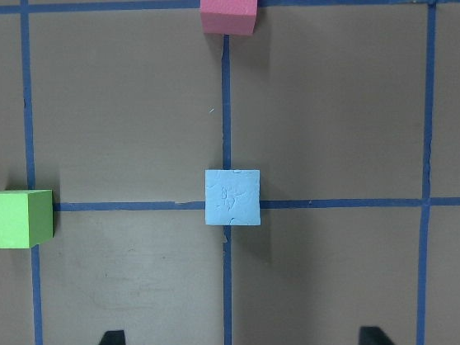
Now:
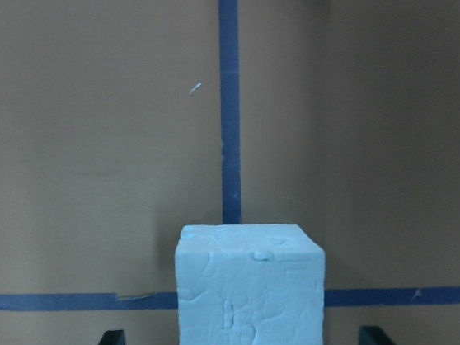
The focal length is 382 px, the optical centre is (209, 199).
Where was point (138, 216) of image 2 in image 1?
[186, 166]
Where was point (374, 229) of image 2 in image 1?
[290, 172]
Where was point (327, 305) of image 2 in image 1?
[270, 207]
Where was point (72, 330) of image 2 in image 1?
[154, 219]
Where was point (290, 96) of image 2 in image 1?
[252, 114]
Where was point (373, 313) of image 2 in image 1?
[290, 211]
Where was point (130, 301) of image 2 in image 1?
[181, 205]
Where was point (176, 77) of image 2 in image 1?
[203, 106]
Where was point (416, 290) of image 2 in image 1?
[309, 200]
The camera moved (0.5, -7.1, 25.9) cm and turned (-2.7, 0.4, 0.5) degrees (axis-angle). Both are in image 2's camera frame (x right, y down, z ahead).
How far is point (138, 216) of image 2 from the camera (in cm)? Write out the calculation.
Match in image 1: (186, 166)
Lens distortion: small
With the camera's turn undone = (186, 166) rotated by (2.7, -0.4, -0.5) degrees = (183, 148)
Parallax in y = 148 − 216 = -68 px
Pixels from centre = 148 − 199 = -51 px
Depth = (focal length × move down − pixels from centre × move ahead) ÷ parallax = (382 × (-7.1) − (-51) × 25.9) ÷ (-68) = (-2712.2 − (-1320.9)) ÷ (-68) = -1391.3 ÷ (-68) = 20.5 cm
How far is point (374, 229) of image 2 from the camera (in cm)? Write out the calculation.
Match in image 1: (290, 172)
Lens distortion: small
With the camera's turn undone = (290, 172) rotated by (2.7, -0.4, -0.5) degrees = (287, 153)
Parallax in x = 287 − 374 = -87 px
Pixels from centre = 287 − 209 = 78 px
Depth = (focal length × move right − pixels from centre × move ahead) ÷ parallax = (382 × 0.5 − 78 × 25.9) ÷ (-87) = (191 − 2020.2) ÷ (-87) = -1829.2 ÷ (-87) = 21.0 cm
